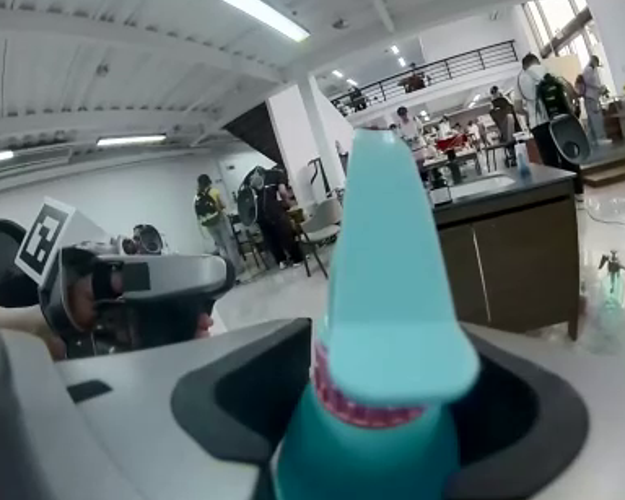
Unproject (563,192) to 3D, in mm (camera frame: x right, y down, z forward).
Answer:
(828, -156, 536)

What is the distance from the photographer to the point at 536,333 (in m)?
0.880

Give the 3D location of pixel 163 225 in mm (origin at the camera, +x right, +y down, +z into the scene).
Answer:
(-3107, -406, 4983)

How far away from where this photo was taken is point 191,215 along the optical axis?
5385mm

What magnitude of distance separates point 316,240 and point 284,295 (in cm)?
66.7

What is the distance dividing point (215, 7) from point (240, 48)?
2.845 ft

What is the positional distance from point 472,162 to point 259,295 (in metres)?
3.242

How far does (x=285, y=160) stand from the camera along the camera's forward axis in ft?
13.913

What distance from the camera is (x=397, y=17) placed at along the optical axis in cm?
224.1

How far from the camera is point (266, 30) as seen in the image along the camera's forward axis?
2255 mm

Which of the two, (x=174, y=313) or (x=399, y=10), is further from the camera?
(x=399, y=10)

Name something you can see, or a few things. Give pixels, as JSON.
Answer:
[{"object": "teal spray bottle", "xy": [367, 461]}]

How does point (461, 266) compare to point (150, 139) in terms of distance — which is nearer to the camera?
point (461, 266)

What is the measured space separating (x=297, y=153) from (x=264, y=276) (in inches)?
90.63

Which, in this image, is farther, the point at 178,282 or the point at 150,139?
the point at 150,139

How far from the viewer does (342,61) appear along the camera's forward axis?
300.6cm

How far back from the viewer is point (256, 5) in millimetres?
1462

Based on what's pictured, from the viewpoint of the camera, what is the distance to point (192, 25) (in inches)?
72.37
